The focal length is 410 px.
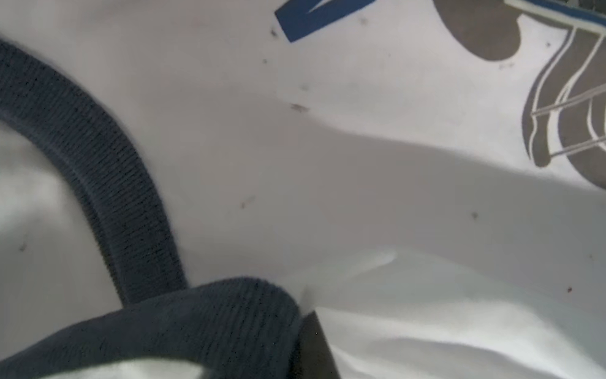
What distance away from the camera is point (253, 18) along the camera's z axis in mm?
113

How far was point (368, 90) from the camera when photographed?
0.408 feet

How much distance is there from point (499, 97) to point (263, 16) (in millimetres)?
77

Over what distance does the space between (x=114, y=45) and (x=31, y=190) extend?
0.153 ft

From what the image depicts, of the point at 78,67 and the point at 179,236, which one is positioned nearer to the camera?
the point at 78,67

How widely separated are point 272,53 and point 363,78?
28mm

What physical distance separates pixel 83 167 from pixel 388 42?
0.10 metres

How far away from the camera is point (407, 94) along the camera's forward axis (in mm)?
126

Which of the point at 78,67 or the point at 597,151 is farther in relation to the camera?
the point at 597,151

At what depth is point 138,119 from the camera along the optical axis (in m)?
0.12

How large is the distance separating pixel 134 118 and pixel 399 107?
0.264ft

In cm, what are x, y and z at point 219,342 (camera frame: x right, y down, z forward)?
(-1.7, 2.7, 8.6)

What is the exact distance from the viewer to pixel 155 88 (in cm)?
11.6

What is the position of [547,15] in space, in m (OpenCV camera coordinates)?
(0.076, -0.051, 0.126)

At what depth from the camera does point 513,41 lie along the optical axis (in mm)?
125

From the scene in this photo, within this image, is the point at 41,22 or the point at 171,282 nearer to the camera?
the point at 41,22

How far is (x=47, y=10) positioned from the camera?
104 mm

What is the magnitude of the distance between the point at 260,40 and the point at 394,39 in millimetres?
40

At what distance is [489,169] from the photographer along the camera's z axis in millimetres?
138

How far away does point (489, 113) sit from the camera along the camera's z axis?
131 millimetres

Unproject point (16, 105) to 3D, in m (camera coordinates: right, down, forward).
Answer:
(-0.080, -0.022, 0.108)
